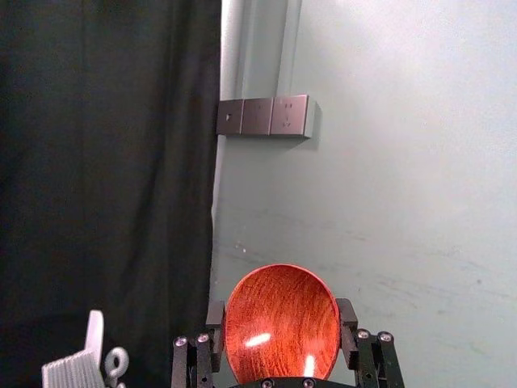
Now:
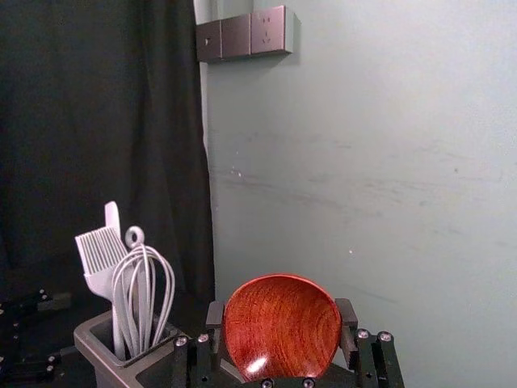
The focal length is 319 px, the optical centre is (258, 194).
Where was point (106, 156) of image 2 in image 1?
[109, 217]
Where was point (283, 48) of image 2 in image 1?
[302, 133]
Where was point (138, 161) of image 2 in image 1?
[142, 225]
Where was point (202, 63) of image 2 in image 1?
[220, 136]
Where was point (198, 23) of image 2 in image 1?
[221, 99]
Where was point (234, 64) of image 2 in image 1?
[252, 140]
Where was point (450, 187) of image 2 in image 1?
[472, 299]
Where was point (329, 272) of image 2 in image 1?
[332, 373]
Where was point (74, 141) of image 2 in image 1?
[80, 200]
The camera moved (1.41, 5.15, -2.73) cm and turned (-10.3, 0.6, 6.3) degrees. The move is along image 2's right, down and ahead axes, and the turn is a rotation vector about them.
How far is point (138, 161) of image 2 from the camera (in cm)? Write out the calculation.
In image 1: (142, 225)
Lens distortion: small
With the camera's turn undone = (142, 225) rotated by (10.3, -0.6, -6.3) degrees = (140, 180)
Disparity in y = 180 - 161 = 19 px
Pixels from centre = 180 - 194 = -14 px
Depth = (focal length · move down - pixels from centre · move ahead) / disparity = (319 · 5.15 - (-14) · (-2.73)) / 19 = (1642.85 - 38.22) / 19 = 1604.63 / 19 = 84.5 cm
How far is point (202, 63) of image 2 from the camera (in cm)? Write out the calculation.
In image 1: (220, 136)
Lens distortion: small
With the camera's turn undone = (220, 136) rotated by (10.3, -0.6, -6.3) degrees = (205, 79)
Disparity in y = 79 - 63 = 16 px
Pixels from centre = 79 - 194 = -115 px
Depth = (focal length · move down - pixels from centre · move ahead) / disparity = (319 · 5.15 - (-115) · (-2.73)) / 16 = (1642.85 - 313.95) / 16 = 1328.9 / 16 = 83.1 cm
